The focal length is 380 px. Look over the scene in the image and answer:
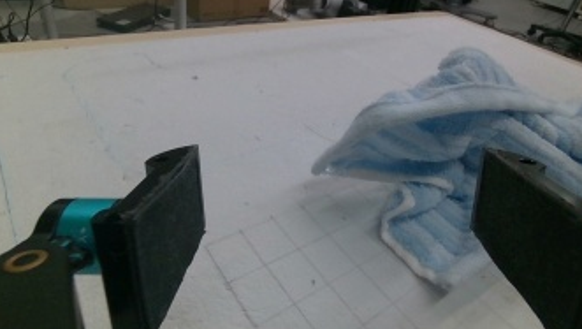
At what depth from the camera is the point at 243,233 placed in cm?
19.7

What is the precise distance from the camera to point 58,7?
2.139m

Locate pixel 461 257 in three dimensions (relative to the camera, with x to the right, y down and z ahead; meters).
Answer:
(0.091, 0.050, 0.203)

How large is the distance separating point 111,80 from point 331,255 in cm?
22.7

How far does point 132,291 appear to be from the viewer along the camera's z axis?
0.069 m

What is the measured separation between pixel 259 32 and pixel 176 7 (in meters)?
1.661

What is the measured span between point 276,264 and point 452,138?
11.7 centimetres

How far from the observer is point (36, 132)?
0.783ft

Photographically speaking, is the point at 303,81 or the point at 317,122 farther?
the point at 303,81

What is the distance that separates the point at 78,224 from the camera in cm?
7.3

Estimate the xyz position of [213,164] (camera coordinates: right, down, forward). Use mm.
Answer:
(-48, 0, 238)

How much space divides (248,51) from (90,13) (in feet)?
7.151

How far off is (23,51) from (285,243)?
11.42 inches

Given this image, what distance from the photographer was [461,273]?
19.1 centimetres

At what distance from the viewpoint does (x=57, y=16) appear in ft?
6.635

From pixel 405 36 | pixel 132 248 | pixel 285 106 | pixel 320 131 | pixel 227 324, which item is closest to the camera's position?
pixel 132 248

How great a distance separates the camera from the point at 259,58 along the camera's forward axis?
0.380m

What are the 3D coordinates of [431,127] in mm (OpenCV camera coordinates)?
(77, -20, 206)

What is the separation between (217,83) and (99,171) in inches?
5.36

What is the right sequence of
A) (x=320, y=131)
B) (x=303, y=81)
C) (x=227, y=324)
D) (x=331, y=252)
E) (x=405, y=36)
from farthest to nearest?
1. (x=405, y=36)
2. (x=303, y=81)
3. (x=320, y=131)
4. (x=331, y=252)
5. (x=227, y=324)

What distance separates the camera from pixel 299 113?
30.3 centimetres

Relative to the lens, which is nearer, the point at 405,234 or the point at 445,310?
the point at 445,310

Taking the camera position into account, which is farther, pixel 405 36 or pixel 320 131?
pixel 405 36
